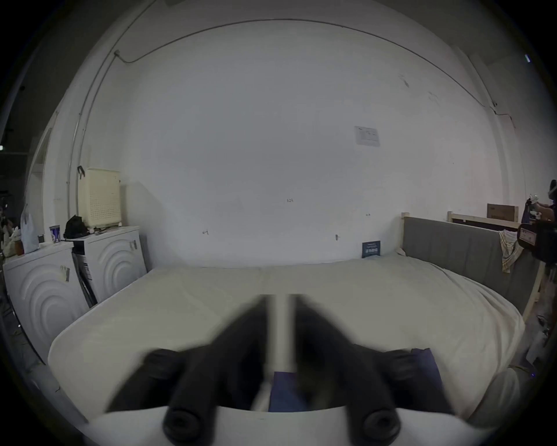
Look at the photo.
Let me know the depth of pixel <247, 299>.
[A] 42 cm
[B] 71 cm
B
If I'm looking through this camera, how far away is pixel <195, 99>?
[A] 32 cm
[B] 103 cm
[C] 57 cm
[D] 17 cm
B
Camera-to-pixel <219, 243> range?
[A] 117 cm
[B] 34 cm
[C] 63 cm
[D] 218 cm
A
